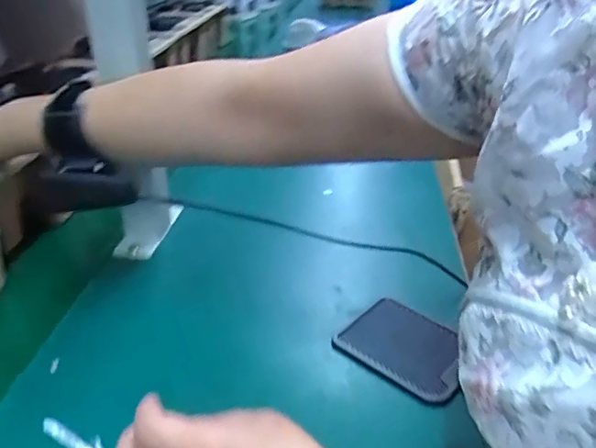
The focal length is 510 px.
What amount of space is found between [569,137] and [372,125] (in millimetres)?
139

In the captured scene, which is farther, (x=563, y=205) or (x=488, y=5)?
(x=488, y=5)

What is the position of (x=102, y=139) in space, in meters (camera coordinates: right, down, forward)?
(-0.151, -0.065, 0.396)

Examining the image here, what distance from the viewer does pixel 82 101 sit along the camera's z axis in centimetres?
39.0

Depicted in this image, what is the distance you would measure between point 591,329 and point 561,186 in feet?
0.19

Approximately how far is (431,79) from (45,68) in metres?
0.61

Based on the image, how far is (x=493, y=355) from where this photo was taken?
246 millimetres

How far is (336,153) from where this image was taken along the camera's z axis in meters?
0.35

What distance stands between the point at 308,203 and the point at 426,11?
37.2 cm

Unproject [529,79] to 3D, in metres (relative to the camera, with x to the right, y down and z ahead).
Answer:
(0.096, -0.060, 0.212)

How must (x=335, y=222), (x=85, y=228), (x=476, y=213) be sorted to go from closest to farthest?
(x=476, y=213) → (x=85, y=228) → (x=335, y=222)

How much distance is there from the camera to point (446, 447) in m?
0.34

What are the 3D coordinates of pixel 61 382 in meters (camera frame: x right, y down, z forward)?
(-0.176, 0.118, 0.382)

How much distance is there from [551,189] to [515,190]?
0.02 m

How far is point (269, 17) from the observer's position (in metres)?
1.85

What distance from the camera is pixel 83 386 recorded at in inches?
15.38

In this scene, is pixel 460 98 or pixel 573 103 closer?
pixel 573 103

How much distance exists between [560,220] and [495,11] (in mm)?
103

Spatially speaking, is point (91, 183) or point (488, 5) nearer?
point (488, 5)

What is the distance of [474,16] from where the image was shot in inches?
9.81

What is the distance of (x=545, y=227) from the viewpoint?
22.5cm

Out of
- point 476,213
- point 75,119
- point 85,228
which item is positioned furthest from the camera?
point 85,228

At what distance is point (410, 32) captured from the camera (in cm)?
28.0
